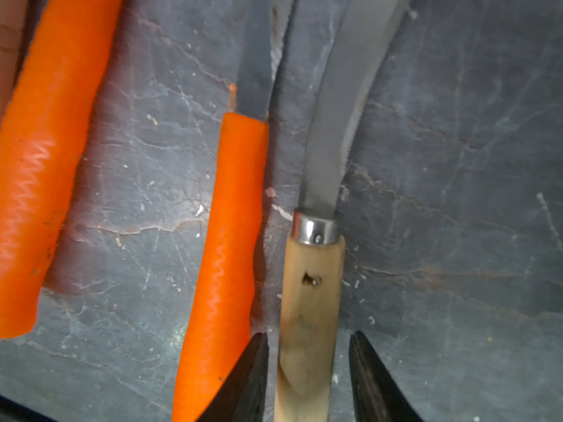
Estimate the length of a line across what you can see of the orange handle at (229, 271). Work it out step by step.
Actual size ≈ 1.9 cm
Endpoints: (200, 266), (253, 276)
Size in pixels = √((253 - 200)² + (276 - 266)²) = 54 px
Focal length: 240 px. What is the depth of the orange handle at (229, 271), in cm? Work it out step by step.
Distance = focal length × actual size / size in pixels = 240 × 1.9 / 54 = 8.4 cm
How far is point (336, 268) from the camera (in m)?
0.08
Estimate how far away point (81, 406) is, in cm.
13.4
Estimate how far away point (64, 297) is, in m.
0.11
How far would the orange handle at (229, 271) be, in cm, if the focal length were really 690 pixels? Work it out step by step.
Distance = focal length × actual size / size in pixels = 690 × 1.9 / 54 = 24.3 cm
